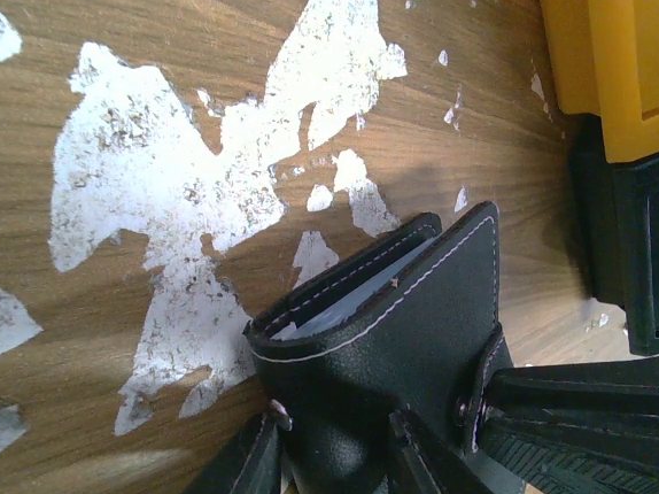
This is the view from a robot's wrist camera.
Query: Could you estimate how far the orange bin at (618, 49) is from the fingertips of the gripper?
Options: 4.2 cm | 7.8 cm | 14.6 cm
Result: 14.6 cm
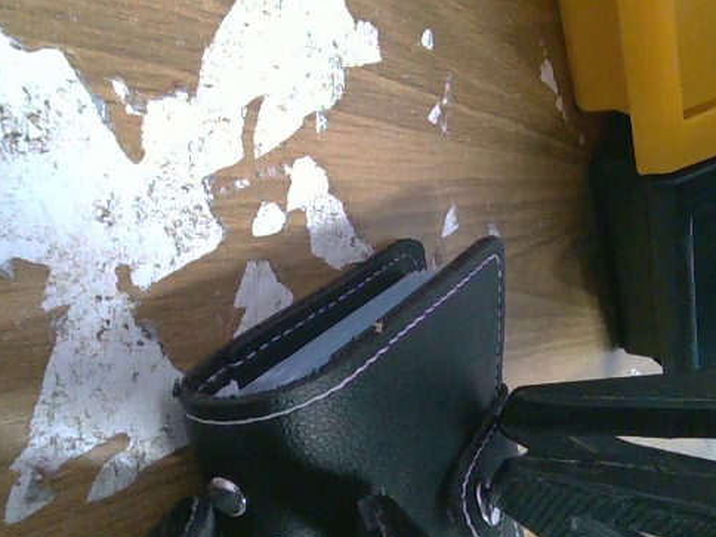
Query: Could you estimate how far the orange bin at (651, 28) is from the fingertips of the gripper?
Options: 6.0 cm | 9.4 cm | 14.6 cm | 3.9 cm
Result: 14.6 cm
